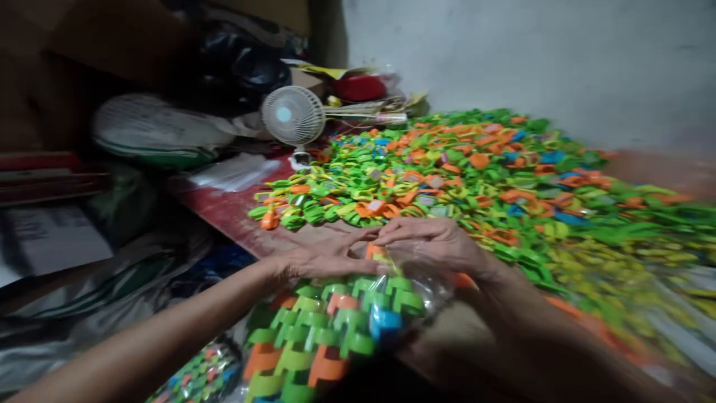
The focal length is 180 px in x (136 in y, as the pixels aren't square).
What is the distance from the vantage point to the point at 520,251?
1.236ft

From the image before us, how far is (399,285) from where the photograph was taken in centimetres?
20.3

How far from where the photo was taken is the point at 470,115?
2.666 ft

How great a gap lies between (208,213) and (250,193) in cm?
13.2

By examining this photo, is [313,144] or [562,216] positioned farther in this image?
[313,144]

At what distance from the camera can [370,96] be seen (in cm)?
99.6

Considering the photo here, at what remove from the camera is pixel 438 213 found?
452 millimetres

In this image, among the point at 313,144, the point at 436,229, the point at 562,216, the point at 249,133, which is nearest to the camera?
the point at 436,229

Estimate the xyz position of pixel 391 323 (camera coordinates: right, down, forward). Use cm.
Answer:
(3.9, 15.9, 17.5)

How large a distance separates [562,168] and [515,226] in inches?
10.25

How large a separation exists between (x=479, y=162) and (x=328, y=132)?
0.774 m

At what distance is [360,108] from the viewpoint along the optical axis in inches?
32.18

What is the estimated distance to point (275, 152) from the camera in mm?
770

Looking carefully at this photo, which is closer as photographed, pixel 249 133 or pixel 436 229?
pixel 436 229

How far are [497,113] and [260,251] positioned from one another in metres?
1.194

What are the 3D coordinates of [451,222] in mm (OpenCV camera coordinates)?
(110, 30, 195)

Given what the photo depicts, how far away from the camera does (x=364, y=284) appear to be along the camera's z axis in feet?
0.711

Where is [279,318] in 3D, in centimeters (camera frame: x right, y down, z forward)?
(-8.7, 18.5, 21.0)

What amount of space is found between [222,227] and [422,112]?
1.159 metres

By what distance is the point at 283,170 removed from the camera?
0.703 meters

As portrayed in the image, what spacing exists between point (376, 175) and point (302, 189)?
0.218 meters

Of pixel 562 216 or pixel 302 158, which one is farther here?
pixel 302 158

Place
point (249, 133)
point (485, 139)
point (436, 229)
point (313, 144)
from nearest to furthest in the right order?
point (436, 229), point (485, 139), point (249, 133), point (313, 144)
